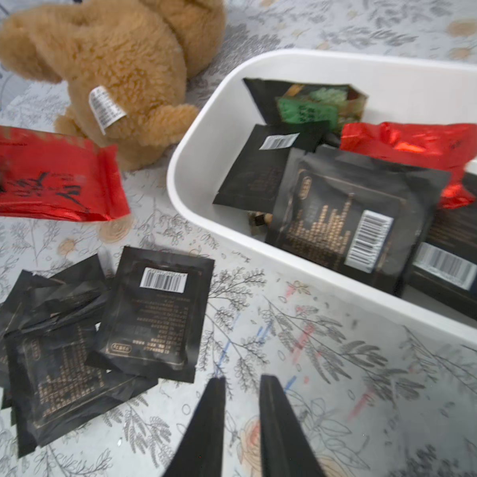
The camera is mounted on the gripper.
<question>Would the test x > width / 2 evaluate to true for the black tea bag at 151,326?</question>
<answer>no</answer>
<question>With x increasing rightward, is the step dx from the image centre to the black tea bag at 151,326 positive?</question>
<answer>no</answer>
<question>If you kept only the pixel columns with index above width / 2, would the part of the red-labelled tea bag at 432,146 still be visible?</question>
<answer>yes</answer>
